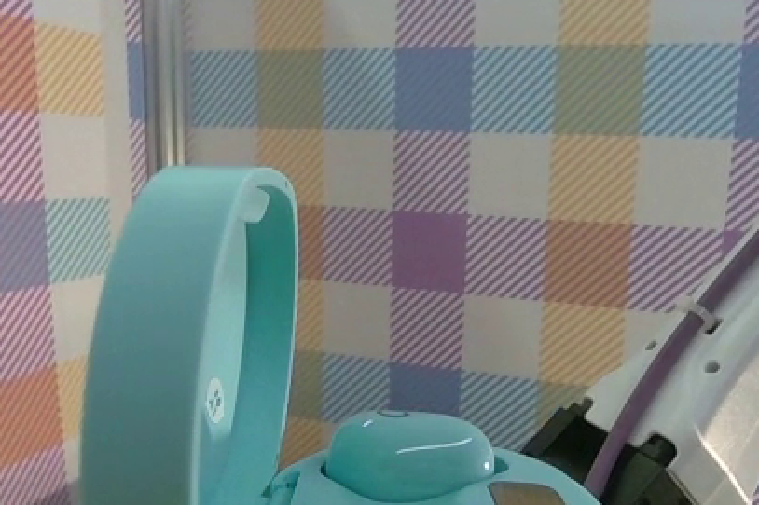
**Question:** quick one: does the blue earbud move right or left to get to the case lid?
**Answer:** Left

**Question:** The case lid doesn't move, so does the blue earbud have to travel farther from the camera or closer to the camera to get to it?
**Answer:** Closer

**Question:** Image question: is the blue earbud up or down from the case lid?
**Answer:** Down

